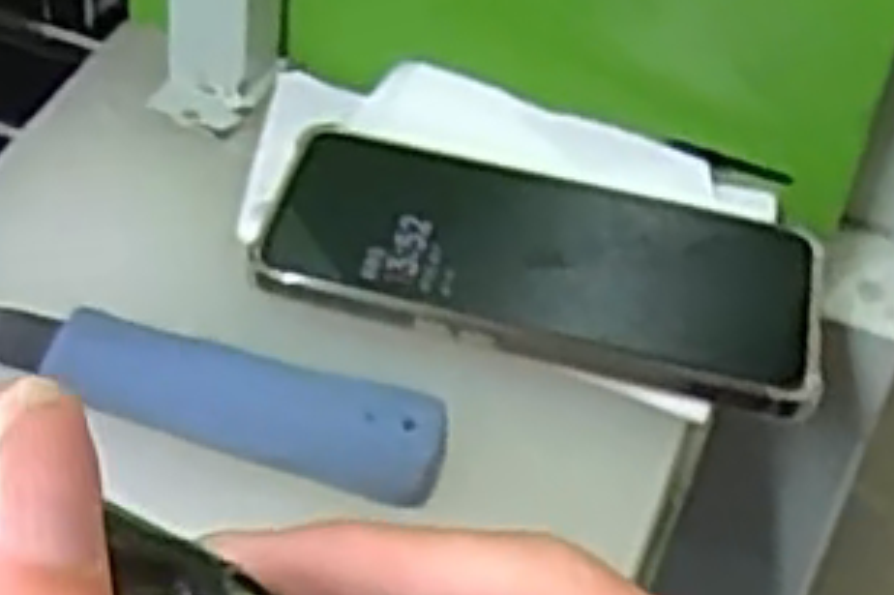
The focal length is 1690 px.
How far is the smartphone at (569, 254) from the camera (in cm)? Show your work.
Opposite edges: (272, 208), (818, 331)
True size across the line of sight ≈ 17.2 cm
Apparent size = √((818 - 272)² + (331 - 208)²) = 560 px
Distance = focal length · true size / apparent size = 1690 · 17.2 / 560 = 51.9 cm
